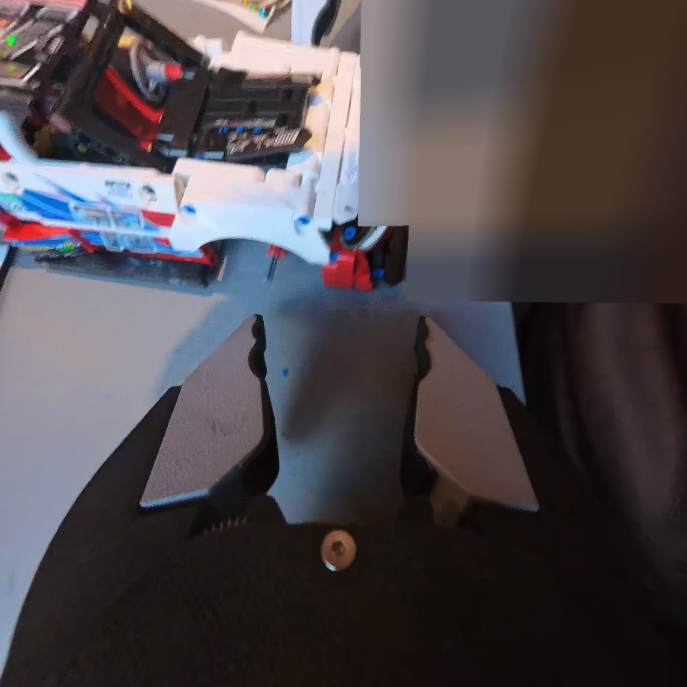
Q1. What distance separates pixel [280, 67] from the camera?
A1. 147 mm

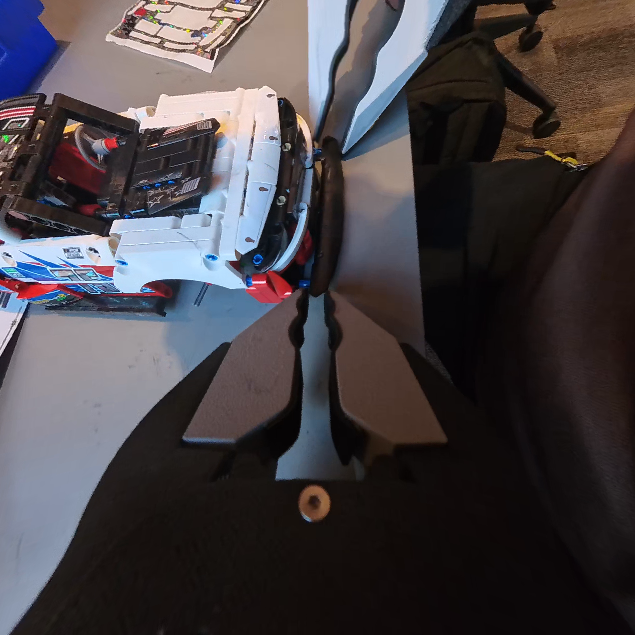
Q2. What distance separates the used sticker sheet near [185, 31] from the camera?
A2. 255 mm

